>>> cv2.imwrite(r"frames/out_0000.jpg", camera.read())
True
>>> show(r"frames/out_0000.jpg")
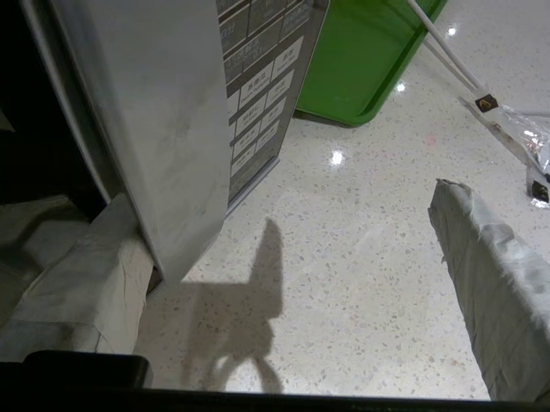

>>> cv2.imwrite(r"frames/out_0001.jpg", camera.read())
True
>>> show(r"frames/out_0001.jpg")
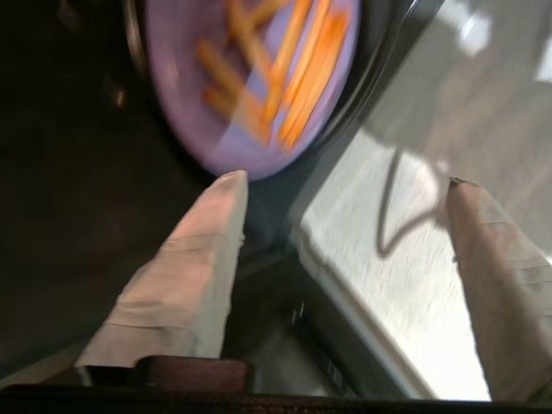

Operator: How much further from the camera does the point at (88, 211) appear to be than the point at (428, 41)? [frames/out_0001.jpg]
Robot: 5.9 centimetres
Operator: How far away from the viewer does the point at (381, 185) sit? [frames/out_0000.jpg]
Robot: 34.3 centimetres
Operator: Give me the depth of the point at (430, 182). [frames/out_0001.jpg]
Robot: 27.7 centimetres
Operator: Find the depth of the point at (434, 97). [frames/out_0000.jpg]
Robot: 40.1 centimetres
